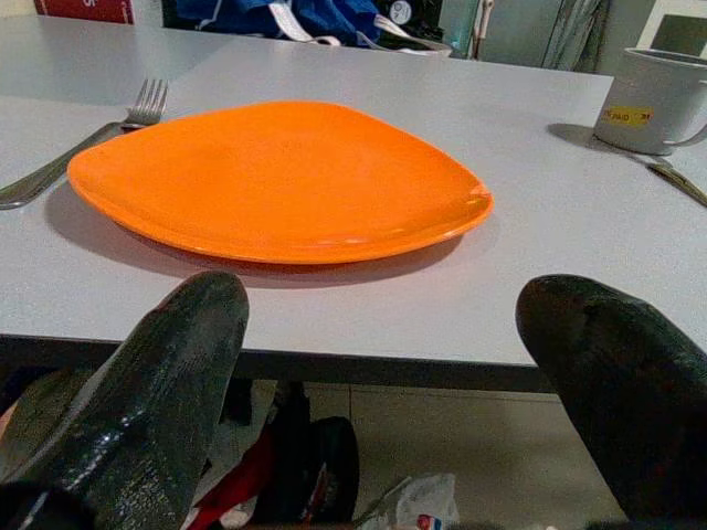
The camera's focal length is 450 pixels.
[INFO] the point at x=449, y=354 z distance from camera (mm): 173
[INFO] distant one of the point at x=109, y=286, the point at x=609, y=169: point at x=609, y=169
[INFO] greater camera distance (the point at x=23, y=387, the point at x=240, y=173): point at x=23, y=387
